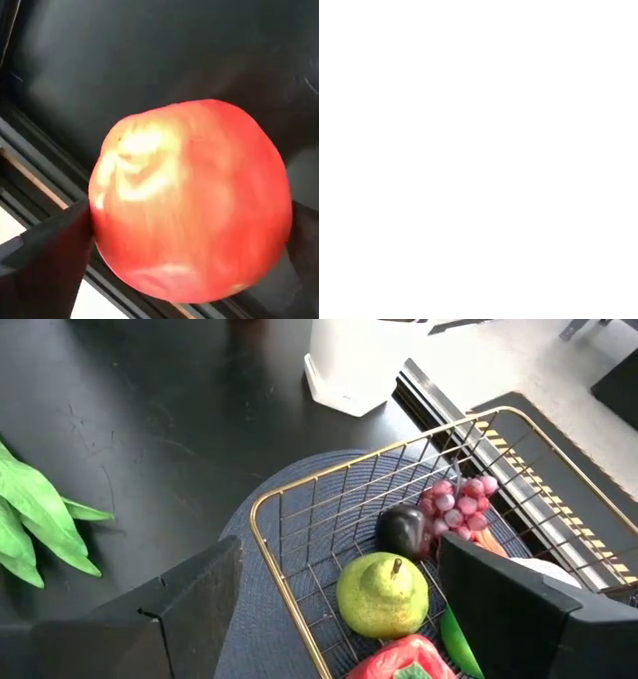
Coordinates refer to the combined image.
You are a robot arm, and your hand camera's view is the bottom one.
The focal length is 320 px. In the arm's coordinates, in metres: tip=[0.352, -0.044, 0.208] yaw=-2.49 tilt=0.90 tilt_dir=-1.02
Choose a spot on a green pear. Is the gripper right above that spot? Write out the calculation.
Green pear: pixel (384, 594)
Going straight down, the gripper lands at: (296, 635)
Offset right in the image ≈ 0.059 m
Offset up in the image ≈ 0.021 m
Image right, in the arm's axes = (cos(yaw), sin(yaw)) = (cos(-2.49), sin(-2.49)) = (-0.795, -0.606)
Image up, in the arm's axes = (-sin(yaw), cos(yaw)) = (0.606, -0.795)
Move = offset right × image right + offset up × image up = 0.059 × (-0.795, -0.606) + 0.021 × (0.606, -0.795) = (-0.034, -0.052) m
Goal = tip + move = (0.352, -0.044) + (-0.034, -0.052) = (0.318, -0.096) m
Length of the move = √((-0.034)² + (-0.052)²) = 0.062 m
Lined up (within 0.02 m)? 0.062 ≥ 0.02, so no
